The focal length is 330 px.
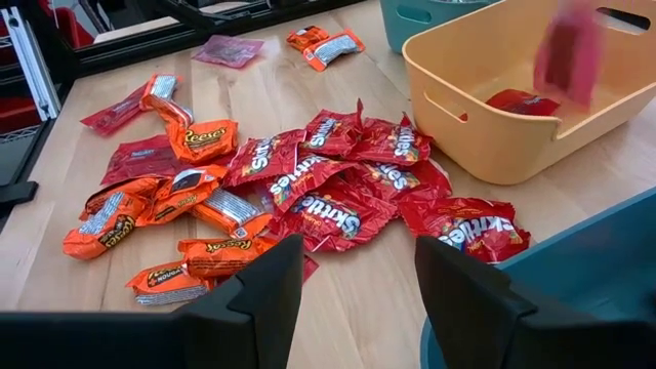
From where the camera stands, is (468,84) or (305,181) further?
(468,84)

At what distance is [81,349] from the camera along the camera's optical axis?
3.5cm

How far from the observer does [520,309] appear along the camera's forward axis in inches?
2.38

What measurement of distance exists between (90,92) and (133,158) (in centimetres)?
23.1

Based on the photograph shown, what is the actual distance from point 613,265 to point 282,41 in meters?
0.478

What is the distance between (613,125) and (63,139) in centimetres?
57.6

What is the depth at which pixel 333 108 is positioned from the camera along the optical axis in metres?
0.371

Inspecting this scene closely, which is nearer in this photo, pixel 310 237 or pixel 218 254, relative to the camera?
pixel 218 254

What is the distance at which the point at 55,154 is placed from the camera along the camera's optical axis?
1.269 ft

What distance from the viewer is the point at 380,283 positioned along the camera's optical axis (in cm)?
22.5

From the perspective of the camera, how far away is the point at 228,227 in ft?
0.840

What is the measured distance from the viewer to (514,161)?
0.235 m

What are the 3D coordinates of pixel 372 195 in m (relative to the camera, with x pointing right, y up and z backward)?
(0.034, -0.007, -0.267)

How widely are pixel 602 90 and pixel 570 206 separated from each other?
0.507 feet

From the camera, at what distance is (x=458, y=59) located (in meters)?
0.320

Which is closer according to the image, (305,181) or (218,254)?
(218,254)

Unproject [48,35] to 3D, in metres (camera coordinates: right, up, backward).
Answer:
(-0.406, 0.219, -0.477)

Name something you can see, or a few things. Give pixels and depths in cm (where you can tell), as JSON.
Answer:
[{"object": "pink packet", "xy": [569, 51]}, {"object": "candy", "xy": [310, 198], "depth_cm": 26.2}]
